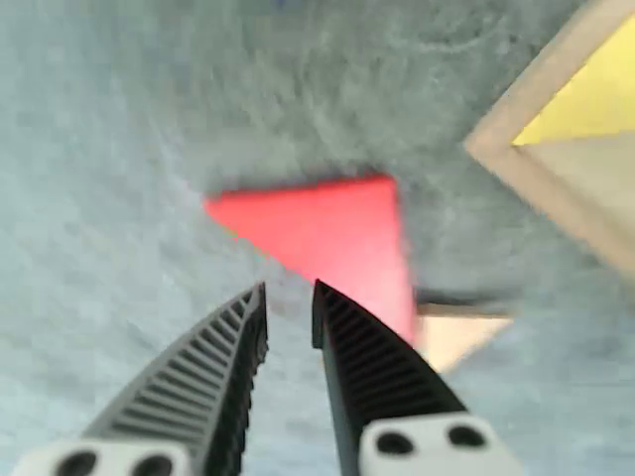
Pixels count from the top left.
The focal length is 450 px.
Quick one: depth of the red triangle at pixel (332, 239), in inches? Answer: 6.7in
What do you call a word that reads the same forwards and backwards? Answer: A palindrome
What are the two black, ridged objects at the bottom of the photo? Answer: They are the fingers of a gripper.
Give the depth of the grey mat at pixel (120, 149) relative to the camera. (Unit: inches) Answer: 6.6in
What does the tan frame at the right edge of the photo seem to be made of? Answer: Light wood
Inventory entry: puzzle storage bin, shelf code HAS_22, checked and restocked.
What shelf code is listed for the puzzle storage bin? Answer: The shelf code listed is HAS_22.
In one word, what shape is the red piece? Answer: Triangle
